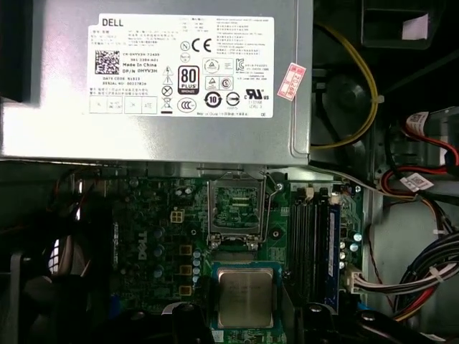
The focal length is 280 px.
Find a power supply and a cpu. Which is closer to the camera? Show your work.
Power supply: at (158, 79), depth: about 11.8 cm
Cpu: at (244, 297), depth: about 15.0 cm
Depths: 11.8 < 15.0
Closer: power supply
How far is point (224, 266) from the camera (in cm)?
15.3
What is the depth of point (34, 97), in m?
0.12
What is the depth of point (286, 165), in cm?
11.9
